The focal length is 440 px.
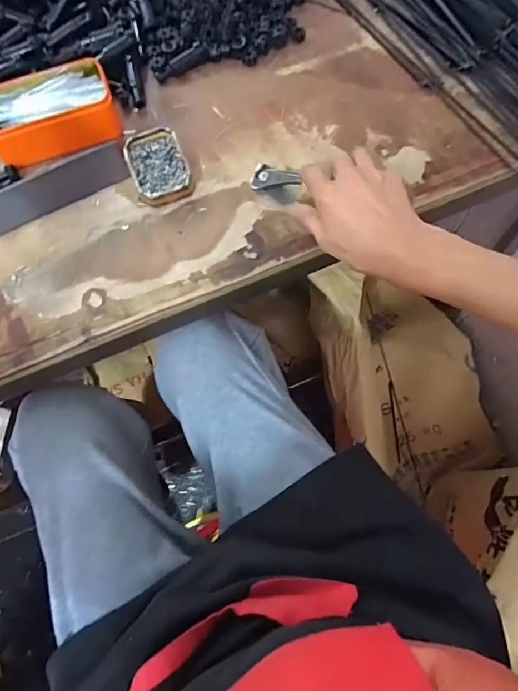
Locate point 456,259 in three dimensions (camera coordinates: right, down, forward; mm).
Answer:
(145, -63, 322)

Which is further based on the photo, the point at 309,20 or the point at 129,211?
the point at 309,20

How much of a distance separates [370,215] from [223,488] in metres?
0.33

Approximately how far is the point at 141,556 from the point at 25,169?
44.8 centimetres

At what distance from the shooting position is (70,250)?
18.50 inches

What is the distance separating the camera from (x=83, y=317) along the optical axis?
443 mm

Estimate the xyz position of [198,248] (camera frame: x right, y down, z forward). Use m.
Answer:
(-0.064, -0.102, 0.463)

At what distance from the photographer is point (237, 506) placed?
49.6 cm

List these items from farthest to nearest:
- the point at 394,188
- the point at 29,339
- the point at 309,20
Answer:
the point at 309,20 → the point at 29,339 → the point at 394,188

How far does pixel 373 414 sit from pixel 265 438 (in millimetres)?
423

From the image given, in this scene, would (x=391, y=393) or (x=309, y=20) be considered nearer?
(x=309, y=20)

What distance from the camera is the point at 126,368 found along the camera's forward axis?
3.775 ft

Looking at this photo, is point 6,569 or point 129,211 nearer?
point 129,211

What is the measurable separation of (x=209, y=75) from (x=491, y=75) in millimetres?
327

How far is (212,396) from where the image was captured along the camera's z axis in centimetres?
48.7

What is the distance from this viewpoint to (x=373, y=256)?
14.02 inches

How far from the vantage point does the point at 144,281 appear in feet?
1.48

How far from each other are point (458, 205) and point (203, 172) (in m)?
0.29

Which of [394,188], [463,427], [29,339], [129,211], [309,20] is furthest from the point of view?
[463,427]

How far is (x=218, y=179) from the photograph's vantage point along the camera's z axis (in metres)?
0.49

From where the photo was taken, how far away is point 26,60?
1.724 feet

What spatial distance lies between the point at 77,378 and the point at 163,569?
70.1cm

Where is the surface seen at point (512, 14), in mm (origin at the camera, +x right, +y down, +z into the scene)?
(281, -367, 486)
